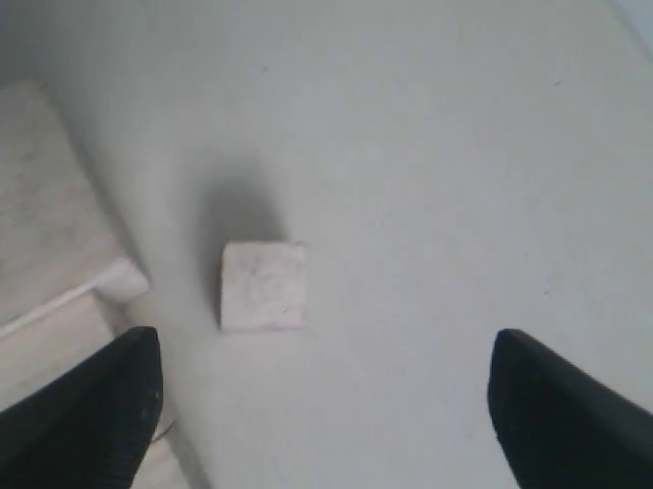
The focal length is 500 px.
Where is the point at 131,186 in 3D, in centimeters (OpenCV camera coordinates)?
(-10.3, -2.0, 26.9)

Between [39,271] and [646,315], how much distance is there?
0.324 m

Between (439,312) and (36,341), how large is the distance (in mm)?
197

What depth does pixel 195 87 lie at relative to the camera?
28.7 centimetres

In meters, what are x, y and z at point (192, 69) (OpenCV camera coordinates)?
(-0.076, -0.089, 0.289)

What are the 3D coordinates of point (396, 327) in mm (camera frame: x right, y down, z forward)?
(39, 57, 277)

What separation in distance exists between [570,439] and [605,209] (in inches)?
10.75

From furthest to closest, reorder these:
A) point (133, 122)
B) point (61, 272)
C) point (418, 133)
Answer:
point (418, 133)
point (133, 122)
point (61, 272)

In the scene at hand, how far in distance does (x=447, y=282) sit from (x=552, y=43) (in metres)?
0.181

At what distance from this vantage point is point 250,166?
28.2 centimetres

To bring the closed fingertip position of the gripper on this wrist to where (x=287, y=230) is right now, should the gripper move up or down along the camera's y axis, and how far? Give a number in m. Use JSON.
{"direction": "up", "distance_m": 0.029}

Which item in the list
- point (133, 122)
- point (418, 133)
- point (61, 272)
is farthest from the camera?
point (418, 133)

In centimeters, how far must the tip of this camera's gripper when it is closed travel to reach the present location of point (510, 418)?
4.3

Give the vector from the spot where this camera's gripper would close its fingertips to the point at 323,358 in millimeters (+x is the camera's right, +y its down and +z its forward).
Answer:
(0, 39, 146)

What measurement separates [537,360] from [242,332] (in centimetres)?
18.5

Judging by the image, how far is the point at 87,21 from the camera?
0.284 meters

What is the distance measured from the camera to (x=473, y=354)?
0.926 feet

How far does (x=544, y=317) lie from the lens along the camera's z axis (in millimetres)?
295

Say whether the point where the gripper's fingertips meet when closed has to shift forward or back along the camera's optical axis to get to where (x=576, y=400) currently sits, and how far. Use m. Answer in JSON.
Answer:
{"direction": "back", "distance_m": 0.035}

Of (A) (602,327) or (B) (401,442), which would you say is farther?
(A) (602,327)

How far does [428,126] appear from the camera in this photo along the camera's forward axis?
12.11 inches

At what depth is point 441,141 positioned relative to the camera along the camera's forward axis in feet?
1.008

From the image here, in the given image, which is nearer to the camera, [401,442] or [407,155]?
[401,442]

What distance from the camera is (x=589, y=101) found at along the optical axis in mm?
334

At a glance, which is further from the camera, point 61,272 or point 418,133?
point 418,133

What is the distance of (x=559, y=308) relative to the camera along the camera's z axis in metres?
0.298

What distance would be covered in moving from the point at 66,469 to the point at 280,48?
265 millimetres
